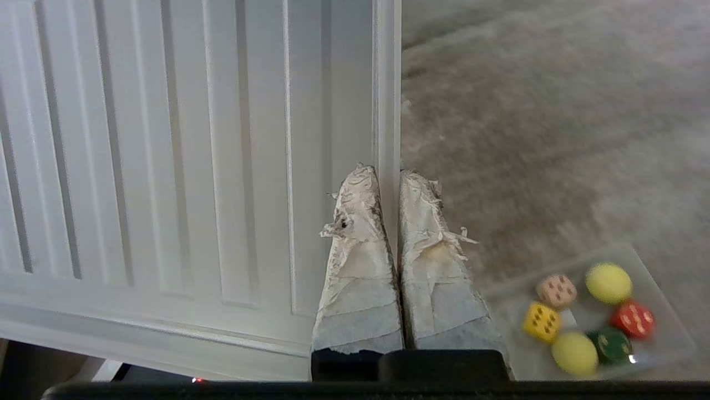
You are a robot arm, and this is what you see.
Query: Depth to the point at column 552, row 339, please.
Result: about 0.606 m
Query: Depth to the point at column 113, row 111, please.
Result: about 0.208 m
Query: Depth to the point at column 628, row 227, please.
Result: about 0.688 m
